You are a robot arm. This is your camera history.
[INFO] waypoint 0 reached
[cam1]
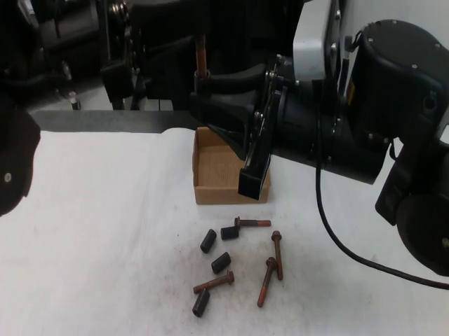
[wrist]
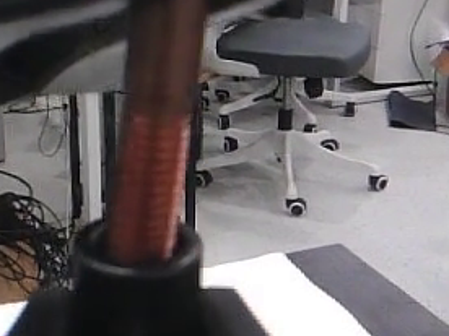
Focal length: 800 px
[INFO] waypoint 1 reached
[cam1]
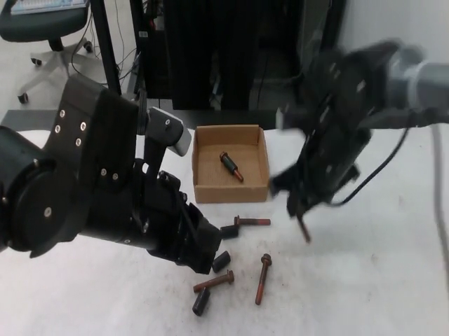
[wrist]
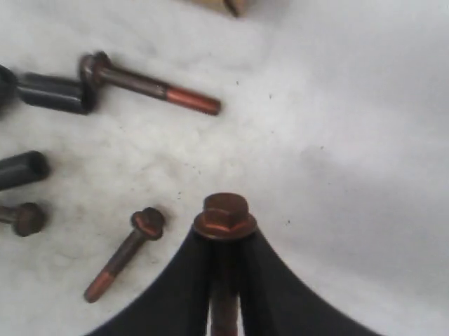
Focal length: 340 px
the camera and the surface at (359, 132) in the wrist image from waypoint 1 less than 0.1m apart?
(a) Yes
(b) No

b

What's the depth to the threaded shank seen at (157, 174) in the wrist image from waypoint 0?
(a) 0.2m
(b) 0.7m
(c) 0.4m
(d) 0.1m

d

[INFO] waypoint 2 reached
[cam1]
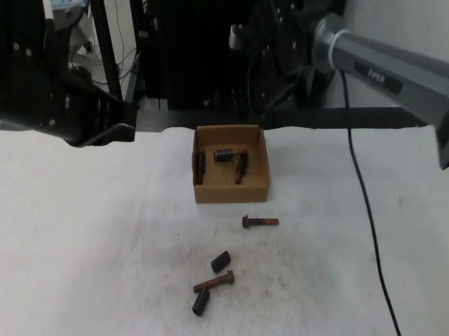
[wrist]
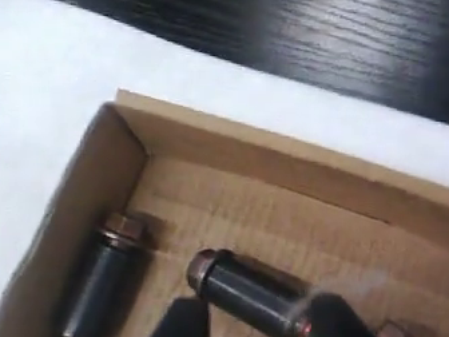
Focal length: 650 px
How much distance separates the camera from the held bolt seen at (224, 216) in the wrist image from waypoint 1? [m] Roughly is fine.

0.1m

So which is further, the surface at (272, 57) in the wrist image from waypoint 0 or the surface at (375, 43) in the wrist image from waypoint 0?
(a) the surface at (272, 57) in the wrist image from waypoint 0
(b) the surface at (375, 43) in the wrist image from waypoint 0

b

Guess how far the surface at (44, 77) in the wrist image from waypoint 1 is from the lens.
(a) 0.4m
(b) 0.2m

b

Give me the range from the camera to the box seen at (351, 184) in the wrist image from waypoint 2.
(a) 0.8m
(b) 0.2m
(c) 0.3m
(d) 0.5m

b

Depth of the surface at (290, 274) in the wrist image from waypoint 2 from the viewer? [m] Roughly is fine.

0.2m

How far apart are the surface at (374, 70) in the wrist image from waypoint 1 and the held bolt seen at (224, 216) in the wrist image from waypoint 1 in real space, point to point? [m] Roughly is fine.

0.1m

